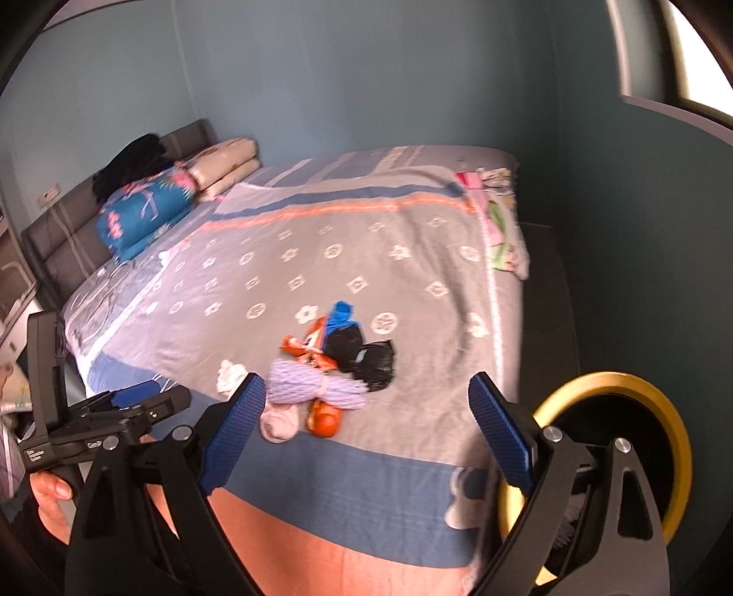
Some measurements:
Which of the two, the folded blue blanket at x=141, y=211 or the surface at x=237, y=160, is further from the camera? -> The surface at x=237, y=160
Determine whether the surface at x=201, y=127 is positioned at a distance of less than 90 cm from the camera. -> No
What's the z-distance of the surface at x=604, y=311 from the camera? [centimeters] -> 64.3 cm
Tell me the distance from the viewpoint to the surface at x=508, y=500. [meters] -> 0.185 m
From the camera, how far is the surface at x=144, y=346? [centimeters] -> 56.3 cm
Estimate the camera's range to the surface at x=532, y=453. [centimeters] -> 6.5 cm
